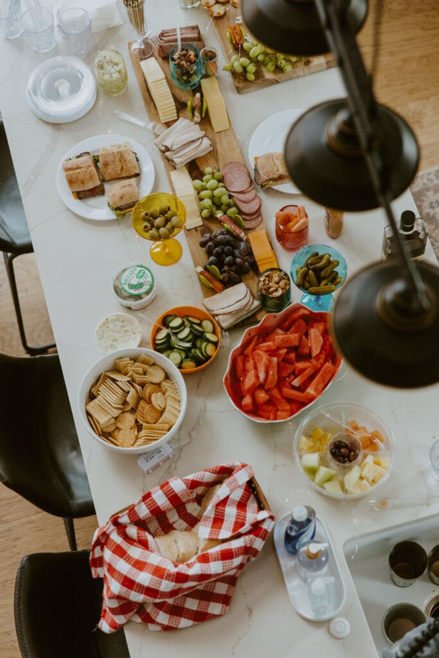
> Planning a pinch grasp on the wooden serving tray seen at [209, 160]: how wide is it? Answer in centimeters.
about 20.8 centimeters
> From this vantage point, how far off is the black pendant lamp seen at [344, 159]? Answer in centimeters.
about 147.7 centimeters
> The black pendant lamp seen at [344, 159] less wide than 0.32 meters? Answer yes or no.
yes
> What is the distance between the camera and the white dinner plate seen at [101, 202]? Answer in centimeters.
about 235.9 centimeters
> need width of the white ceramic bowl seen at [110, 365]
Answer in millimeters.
about 248 millimeters
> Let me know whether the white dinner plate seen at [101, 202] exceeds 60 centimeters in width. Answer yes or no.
no
